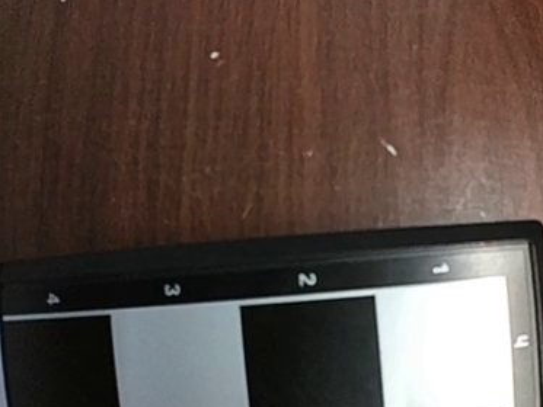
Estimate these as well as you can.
Of point (207,185) and point (441,326), the one sitting further away is point (207,185).
Point (105,272) sits 114 mm from the camera.
The picture puts point (412,25) at a depth of 141 mm.
